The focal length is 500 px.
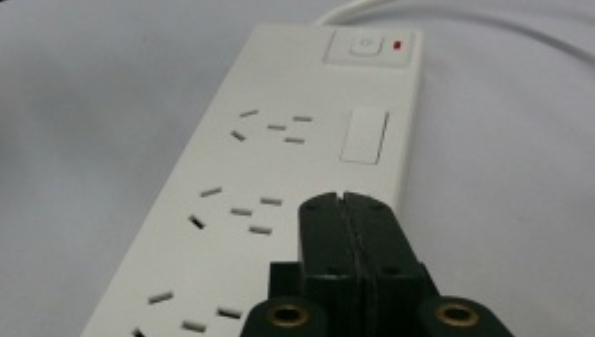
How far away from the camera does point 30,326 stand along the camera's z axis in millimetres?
178

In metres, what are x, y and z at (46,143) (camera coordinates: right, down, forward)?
(-0.126, -0.013, 0.251)

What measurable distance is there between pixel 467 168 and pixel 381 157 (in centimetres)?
4.6

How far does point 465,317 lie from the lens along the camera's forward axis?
0.071 meters

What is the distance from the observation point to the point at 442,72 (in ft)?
0.826

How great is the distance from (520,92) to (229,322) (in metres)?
0.173

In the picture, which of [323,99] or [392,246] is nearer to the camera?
[392,246]

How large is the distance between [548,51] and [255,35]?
0.482ft

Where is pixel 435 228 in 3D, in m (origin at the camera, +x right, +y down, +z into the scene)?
(0.052, 0.023, 0.187)

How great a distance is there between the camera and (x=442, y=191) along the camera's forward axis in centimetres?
19.8

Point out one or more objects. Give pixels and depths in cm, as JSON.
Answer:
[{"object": "power strip", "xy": [271, 191], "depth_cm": 17.7}]

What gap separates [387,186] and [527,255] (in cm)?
5.5

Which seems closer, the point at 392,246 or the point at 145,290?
the point at 392,246

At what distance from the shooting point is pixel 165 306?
150mm

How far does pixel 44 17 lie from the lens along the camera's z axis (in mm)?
347

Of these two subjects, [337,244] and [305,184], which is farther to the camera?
[305,184]

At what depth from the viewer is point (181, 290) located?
153mm

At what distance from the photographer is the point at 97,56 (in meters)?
0.302
